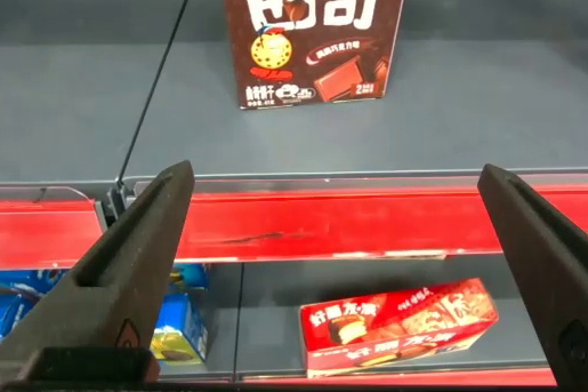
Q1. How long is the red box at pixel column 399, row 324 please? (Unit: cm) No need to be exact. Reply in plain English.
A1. Approximately 24 cm.

